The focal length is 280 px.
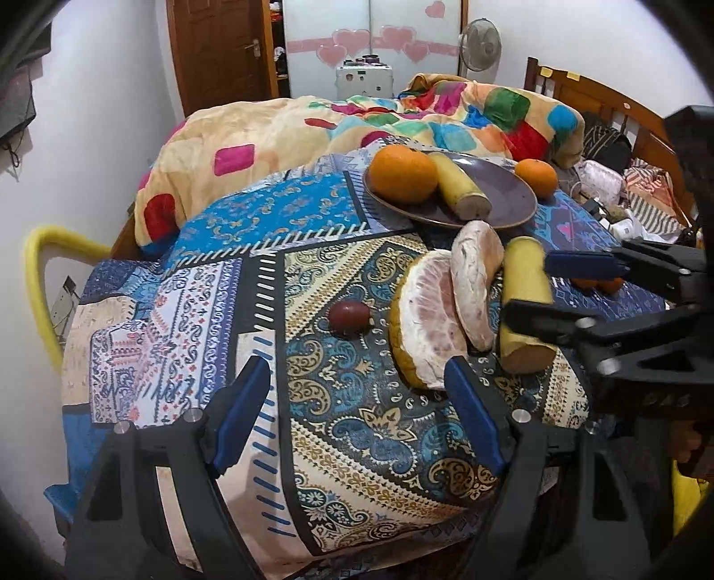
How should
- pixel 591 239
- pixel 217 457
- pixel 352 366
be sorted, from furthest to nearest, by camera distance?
pixel 591 239
pixel 352 366
pixel 217 457

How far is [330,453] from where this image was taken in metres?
0.118

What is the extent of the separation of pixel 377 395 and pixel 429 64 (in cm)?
235.9

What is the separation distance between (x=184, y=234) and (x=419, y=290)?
277mm

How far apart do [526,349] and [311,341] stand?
0.125m

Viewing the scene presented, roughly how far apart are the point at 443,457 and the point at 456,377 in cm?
5.0

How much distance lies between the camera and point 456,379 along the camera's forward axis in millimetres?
99

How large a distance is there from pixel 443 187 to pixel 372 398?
0.203 m

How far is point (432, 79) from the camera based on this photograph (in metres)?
0.868

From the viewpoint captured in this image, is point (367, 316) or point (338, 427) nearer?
point (338, 427)

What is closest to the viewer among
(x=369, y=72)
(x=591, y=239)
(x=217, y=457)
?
(x=217, y=457)

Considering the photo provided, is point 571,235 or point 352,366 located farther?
point 571,235

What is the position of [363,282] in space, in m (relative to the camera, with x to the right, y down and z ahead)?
(0.004, -0.004, 0.202)

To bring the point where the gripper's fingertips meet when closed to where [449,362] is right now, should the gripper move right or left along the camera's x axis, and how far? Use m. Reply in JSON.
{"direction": "right", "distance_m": 0.039}

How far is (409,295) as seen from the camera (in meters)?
0.160

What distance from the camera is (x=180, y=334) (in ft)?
0.562

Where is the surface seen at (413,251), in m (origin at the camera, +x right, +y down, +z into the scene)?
(0.046, -0.030, 0.222)

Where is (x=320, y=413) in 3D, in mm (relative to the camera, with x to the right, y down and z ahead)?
(-20, 67, 135)

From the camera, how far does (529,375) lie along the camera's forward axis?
0.450 feet

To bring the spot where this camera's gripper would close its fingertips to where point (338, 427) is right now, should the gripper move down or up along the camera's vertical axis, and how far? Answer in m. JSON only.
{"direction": "down", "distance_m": 0.037}

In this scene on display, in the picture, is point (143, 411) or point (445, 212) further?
point (445, 212)

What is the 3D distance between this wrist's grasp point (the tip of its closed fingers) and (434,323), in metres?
0.050

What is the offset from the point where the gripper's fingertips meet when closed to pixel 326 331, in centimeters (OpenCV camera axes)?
(-2.0, -0.7, 4.3)

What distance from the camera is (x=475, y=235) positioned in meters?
0.168

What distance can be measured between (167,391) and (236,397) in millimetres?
109

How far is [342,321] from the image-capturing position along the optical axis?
0.538 ft

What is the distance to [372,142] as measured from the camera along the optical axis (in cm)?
46.3
